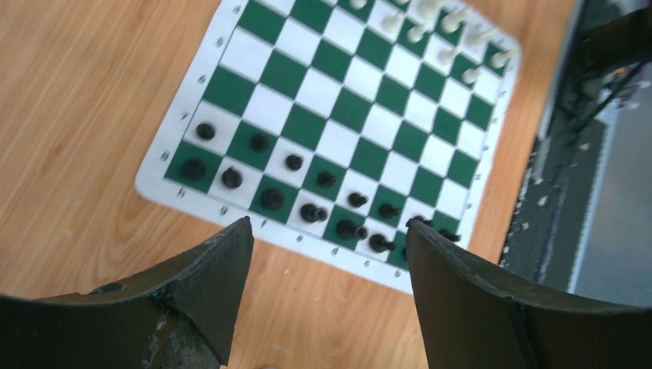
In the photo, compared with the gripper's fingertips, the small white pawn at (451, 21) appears higher.
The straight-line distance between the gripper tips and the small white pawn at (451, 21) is 13.3in.
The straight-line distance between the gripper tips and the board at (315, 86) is 8.2in.
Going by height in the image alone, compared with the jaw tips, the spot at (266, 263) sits lower.
